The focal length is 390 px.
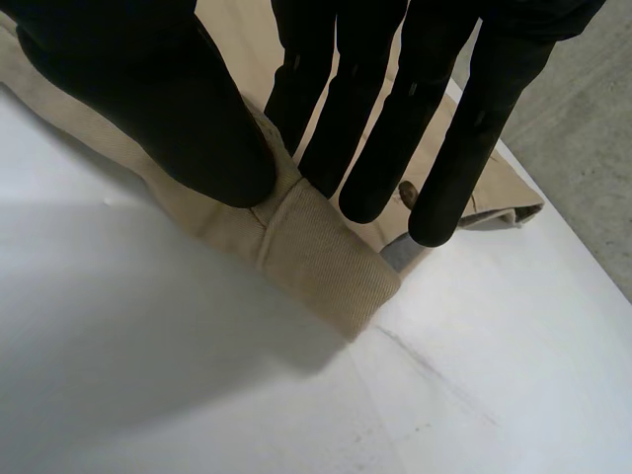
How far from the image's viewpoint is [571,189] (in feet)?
1.871

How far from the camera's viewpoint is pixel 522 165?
2.025ft

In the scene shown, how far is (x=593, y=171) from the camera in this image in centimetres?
54.9

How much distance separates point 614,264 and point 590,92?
0.246 metres

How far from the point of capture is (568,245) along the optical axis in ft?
1.670

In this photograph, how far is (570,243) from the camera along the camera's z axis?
515 mm

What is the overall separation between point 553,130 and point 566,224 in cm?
14.7

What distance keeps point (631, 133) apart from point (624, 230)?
5.14 inches

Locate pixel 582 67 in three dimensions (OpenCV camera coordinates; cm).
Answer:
(38.8, -23.9, 55.5)

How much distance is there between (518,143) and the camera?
24.39 inches

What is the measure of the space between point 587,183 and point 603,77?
0.481ft

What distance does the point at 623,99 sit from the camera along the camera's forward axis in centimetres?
52.3

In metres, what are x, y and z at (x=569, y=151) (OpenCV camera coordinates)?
(0.379, -0.122, 0.570)

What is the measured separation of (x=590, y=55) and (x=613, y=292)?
33.3 centimetres

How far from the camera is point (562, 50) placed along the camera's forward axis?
1.874 feet

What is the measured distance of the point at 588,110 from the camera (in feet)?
1.811

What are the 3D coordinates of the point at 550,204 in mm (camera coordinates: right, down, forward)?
(355, -43, 575)
